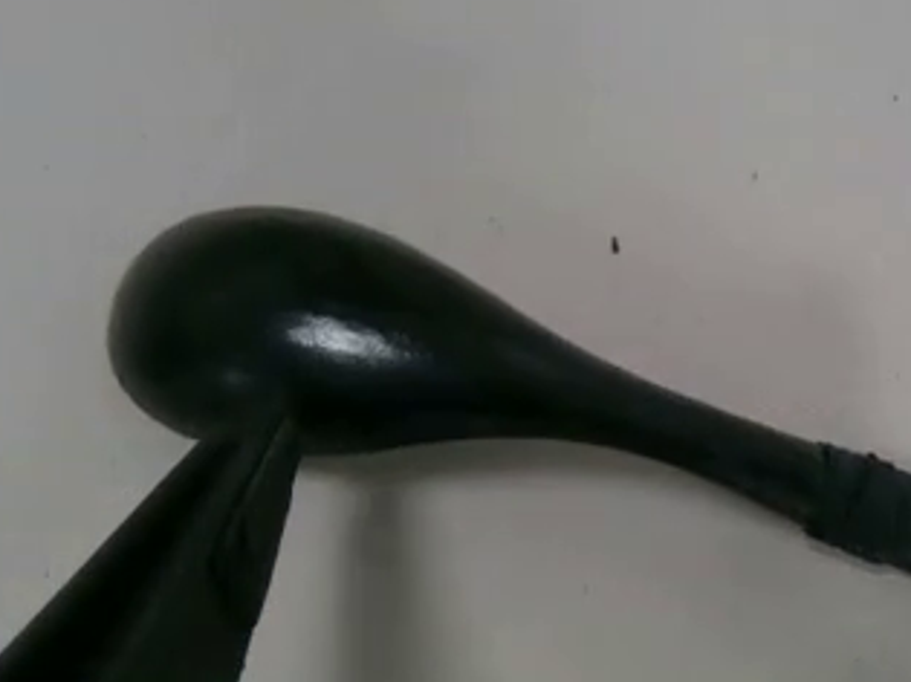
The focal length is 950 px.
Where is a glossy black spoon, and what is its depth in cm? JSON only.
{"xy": [287, 310], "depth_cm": 13.1}
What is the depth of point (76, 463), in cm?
15.1
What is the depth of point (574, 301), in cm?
16.6
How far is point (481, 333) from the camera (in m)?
0.137
